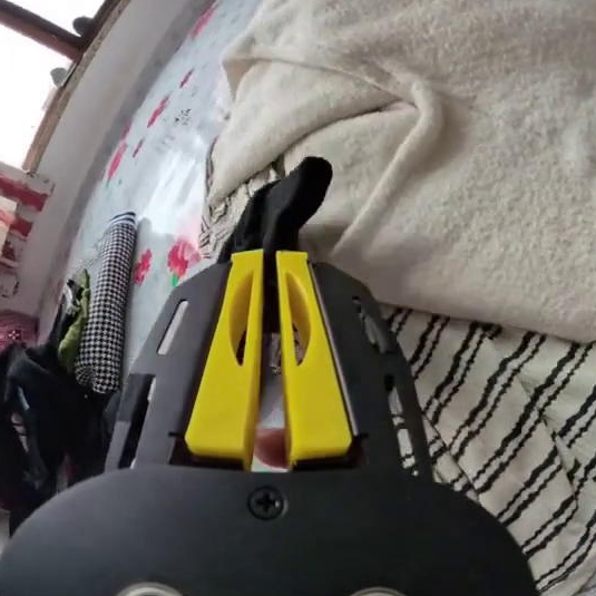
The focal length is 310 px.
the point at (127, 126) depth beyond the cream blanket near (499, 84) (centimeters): 138
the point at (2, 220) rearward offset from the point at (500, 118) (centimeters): 135
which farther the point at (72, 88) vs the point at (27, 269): point at (27, 269)
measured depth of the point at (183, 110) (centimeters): 96
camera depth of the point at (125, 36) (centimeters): 142
